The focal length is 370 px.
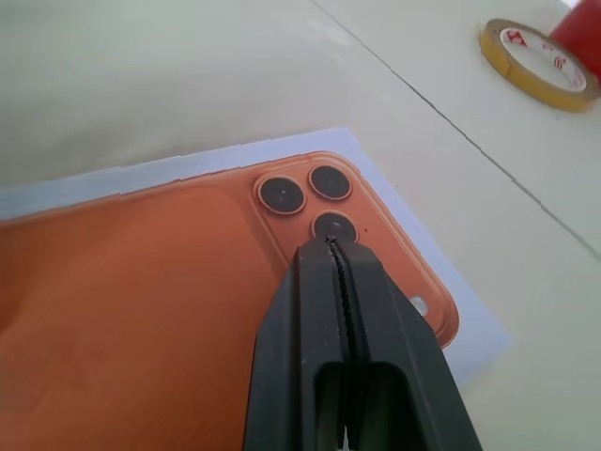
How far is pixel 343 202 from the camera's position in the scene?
0.440 ft

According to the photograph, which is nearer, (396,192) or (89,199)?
(89,199)

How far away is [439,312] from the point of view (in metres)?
0.125

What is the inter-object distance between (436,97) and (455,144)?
45 millimetres

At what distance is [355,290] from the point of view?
6.9 centimetres

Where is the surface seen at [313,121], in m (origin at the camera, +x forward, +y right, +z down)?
(0.186, 0.009, -0.052)

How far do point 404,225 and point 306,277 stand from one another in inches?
3.85

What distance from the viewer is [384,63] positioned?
0.823ft

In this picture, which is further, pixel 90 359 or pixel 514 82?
pixel 514 82

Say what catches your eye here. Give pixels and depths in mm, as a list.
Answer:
- yellow tape roll (535,66): 315 mm

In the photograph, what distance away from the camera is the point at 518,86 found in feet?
0.959

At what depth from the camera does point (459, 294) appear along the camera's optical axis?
143mm

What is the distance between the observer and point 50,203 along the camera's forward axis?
0.114 m

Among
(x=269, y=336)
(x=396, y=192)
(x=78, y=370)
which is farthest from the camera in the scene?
(x=396, y=192)

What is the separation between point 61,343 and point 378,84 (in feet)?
0.703

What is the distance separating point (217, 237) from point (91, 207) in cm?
4.0

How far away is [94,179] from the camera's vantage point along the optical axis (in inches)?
5.01

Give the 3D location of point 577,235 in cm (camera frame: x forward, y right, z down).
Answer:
(20.2, 15.5, 0.6)
